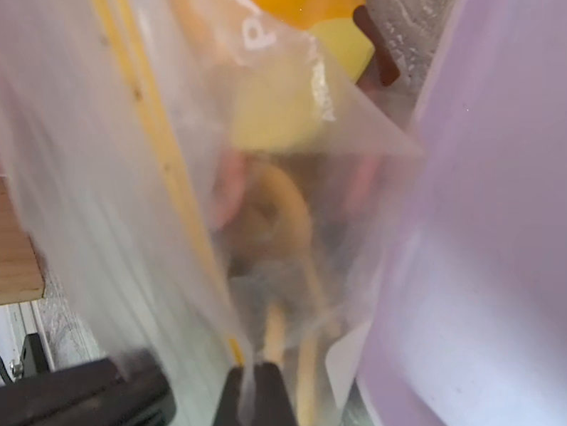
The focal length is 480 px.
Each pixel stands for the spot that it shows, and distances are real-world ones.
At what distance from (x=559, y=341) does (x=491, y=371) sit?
0.063 ft

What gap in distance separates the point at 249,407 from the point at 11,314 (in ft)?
1.740

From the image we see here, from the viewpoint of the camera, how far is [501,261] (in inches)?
5.18

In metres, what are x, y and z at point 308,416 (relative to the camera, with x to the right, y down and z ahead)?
(0.006, 0.055, 0.158)

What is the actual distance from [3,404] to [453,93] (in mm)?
124

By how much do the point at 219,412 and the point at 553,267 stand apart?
8.5 cm

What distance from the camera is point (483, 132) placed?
0.132m

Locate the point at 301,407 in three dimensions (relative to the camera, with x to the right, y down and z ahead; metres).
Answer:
(0.004, 0.050, 0.151)

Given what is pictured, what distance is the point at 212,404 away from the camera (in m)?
0.108

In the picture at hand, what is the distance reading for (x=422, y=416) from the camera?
0.148 meters

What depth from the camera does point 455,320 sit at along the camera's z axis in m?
0.142

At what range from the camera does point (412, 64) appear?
0.492 feet

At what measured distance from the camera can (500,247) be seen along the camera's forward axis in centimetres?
13.2

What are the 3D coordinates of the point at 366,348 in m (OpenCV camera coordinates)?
(0.025, 0.038, 0.164)

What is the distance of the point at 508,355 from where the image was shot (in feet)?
0.436

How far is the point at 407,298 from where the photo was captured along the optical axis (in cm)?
15.3

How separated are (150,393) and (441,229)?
90 millimetres
